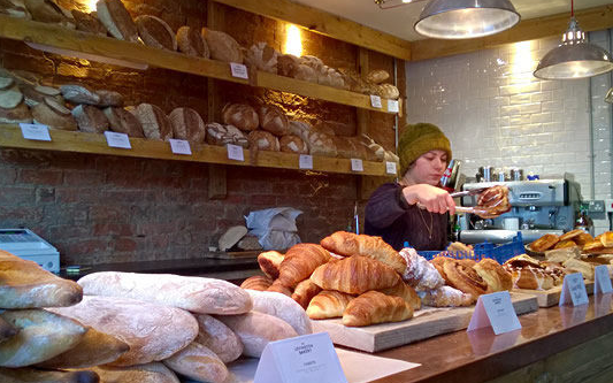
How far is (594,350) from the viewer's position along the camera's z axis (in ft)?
5.44

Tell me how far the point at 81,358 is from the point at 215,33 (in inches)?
140

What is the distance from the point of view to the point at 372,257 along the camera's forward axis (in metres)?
1.49

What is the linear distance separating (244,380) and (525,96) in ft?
17.7

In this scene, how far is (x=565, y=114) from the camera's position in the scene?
5538 millimetres

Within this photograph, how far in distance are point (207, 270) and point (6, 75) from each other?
1.51m

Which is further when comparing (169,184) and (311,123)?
(311,123)

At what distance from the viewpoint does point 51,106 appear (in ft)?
10.2

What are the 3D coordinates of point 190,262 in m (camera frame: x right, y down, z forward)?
(-0.72, 0.44, 3.74)

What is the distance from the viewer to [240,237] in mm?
4207

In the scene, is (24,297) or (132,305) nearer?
(24,297)

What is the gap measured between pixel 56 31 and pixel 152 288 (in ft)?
8.31

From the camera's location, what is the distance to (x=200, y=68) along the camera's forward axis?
3.82 m

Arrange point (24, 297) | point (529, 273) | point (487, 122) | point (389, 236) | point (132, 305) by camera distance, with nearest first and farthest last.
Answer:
point (24, 297), point (132, 305), point (529, 273), point (389, 236), point (487, 122)

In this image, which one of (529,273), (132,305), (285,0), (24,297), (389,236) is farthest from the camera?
(285,0)

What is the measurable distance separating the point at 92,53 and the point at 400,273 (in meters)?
2.44

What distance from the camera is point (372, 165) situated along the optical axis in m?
4.94

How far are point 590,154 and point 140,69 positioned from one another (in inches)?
154

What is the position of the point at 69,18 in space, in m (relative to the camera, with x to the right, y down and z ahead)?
(-1.27, -0.92, 3.27)

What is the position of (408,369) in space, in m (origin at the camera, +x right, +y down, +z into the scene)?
(0.18, 0.32, 1.08)

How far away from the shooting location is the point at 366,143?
5173 millimetres

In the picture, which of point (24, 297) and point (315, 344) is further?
point (315, 344)

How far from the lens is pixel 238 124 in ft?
13.7
